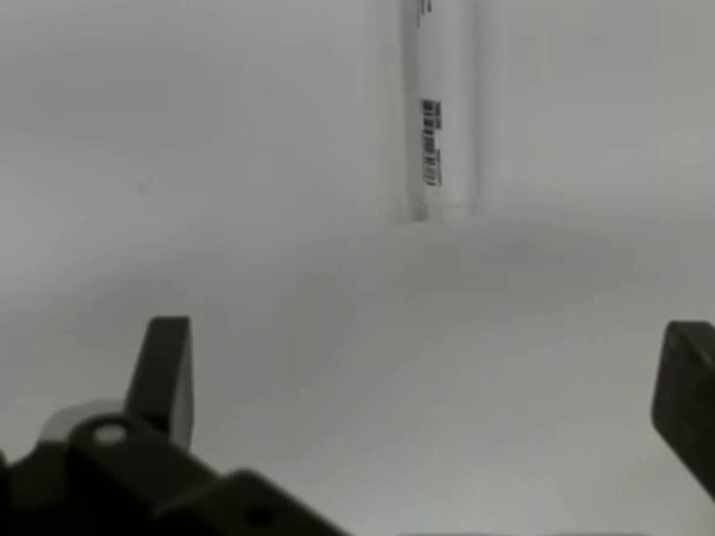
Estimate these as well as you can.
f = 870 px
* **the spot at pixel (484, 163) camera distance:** 27cm
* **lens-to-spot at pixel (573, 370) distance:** 31cm
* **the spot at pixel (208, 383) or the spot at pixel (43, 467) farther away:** the spot at pixel (208, 383)
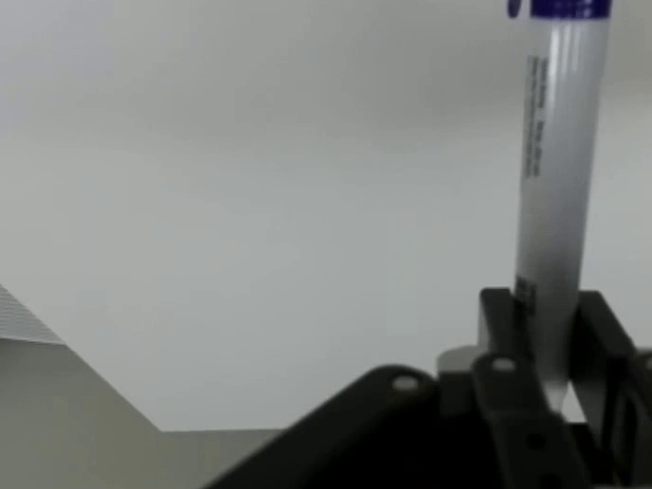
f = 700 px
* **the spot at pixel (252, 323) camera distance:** 49cm
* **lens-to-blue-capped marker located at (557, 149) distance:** 13cm
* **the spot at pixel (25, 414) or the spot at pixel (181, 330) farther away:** the spot at pixel (25, 414)
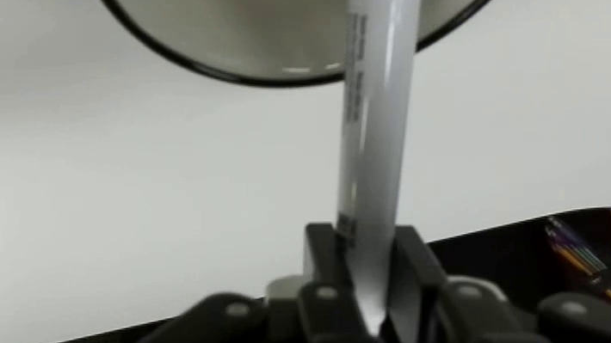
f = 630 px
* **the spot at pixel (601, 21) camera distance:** 30cm
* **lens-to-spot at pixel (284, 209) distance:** 38cm
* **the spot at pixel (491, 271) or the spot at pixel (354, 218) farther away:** the spot at pixel (491, 271)
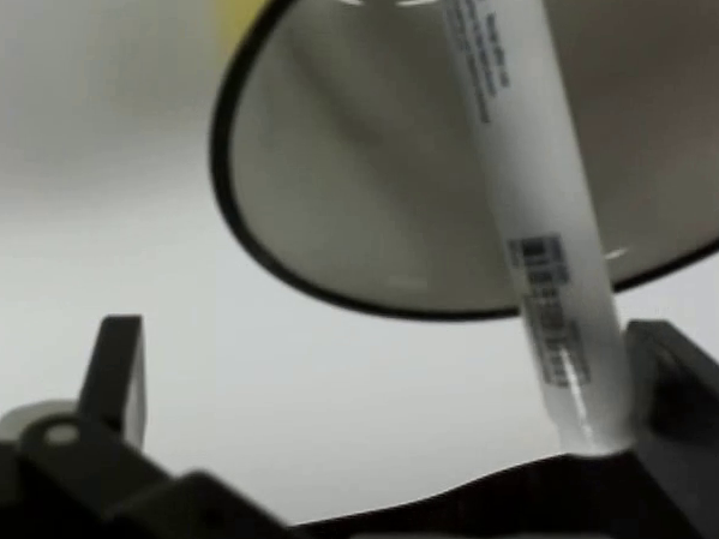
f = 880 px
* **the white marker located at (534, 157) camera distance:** 15cm
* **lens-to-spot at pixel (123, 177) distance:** 24cm
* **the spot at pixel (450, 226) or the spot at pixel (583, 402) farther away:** the spot at pixel (450, 226)
